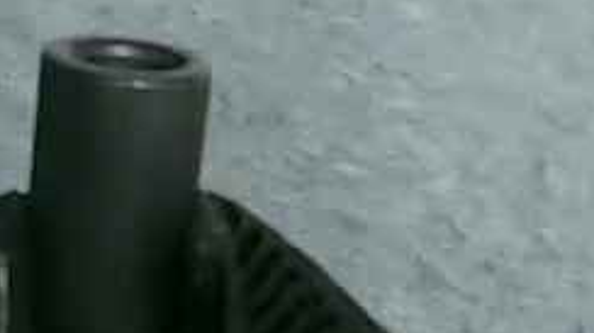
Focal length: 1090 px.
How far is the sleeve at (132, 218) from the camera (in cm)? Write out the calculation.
True size ≈ 1.9 cm
Edges: (25, 206), (194, 225)
Size in the image = sqrt((194 - 25)^2 + (225 - 206)^2) = 170 px
Distance from the camera = focal length * true size / size in the image = 1090 * 1.9 / 170 = 12.2 cm
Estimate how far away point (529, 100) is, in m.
0.36
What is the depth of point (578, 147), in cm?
34.3
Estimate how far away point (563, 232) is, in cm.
30.9
